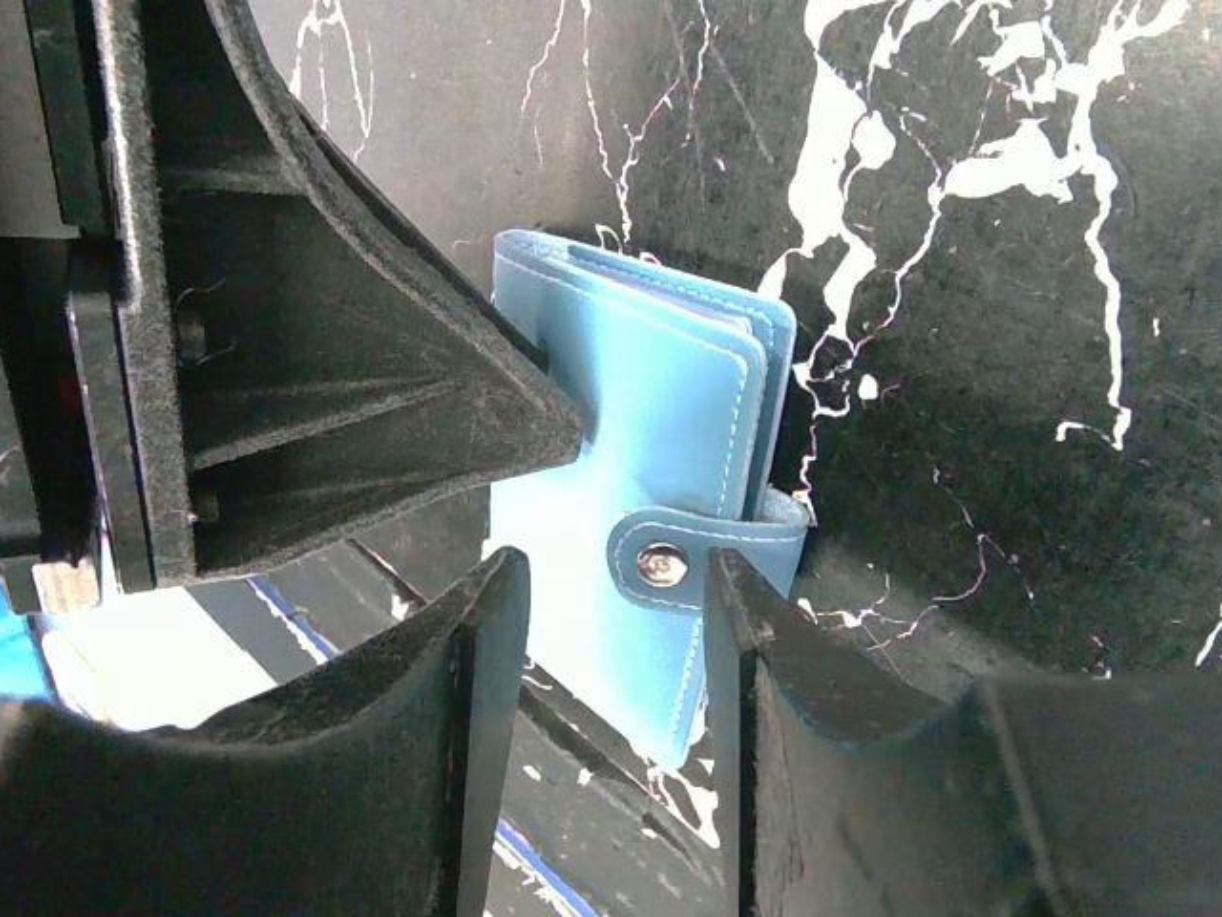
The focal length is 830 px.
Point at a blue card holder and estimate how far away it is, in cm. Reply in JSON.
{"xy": [667, 344], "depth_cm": 15.6}
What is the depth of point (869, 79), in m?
0.137
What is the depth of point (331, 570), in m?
0.327
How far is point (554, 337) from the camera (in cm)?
17.7
